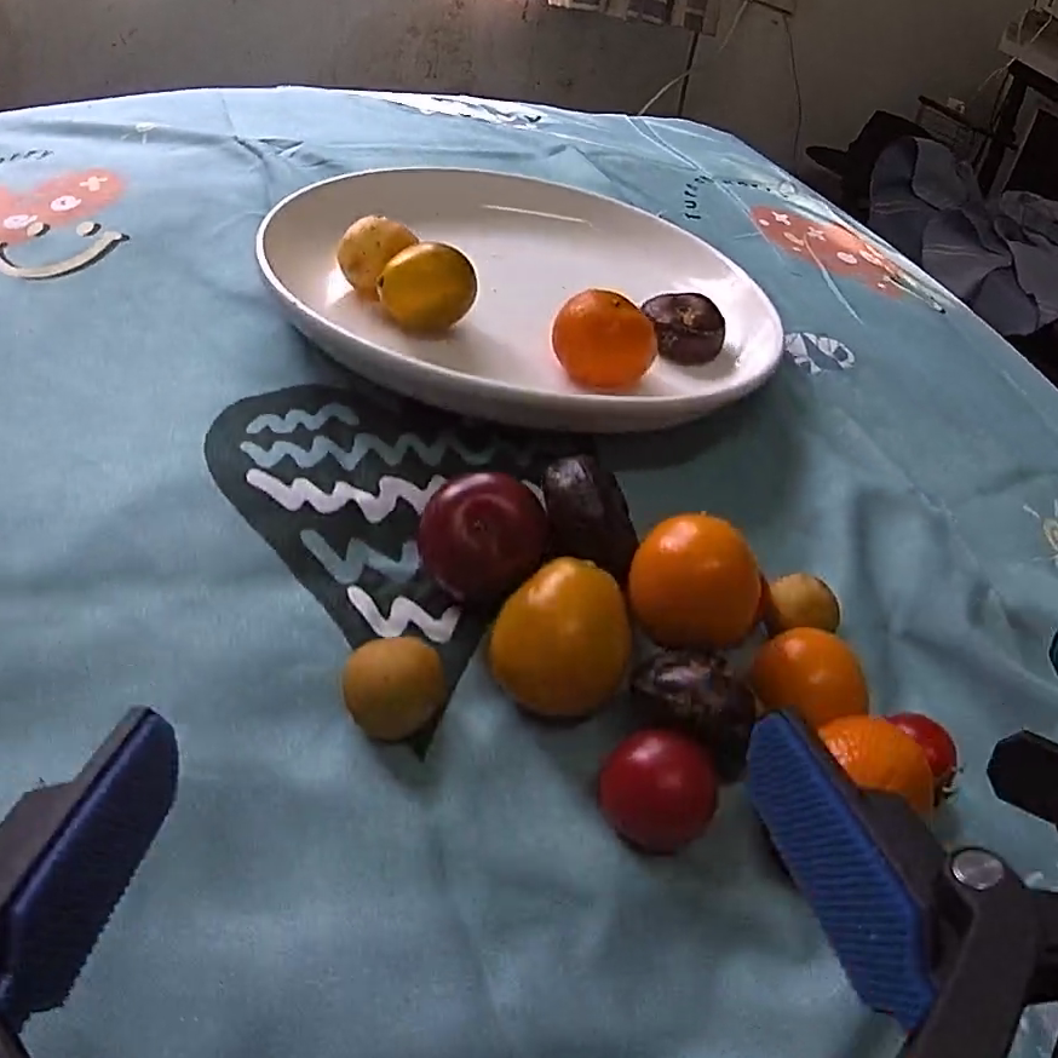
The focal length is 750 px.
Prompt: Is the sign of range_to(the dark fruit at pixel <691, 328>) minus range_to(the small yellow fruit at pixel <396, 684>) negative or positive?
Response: positive

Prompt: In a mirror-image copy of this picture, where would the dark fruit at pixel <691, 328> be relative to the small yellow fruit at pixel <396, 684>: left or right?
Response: left

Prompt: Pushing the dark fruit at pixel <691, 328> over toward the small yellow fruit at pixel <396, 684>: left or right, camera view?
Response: left

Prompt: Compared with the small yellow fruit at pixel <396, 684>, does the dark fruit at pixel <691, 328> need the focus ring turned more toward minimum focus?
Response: no

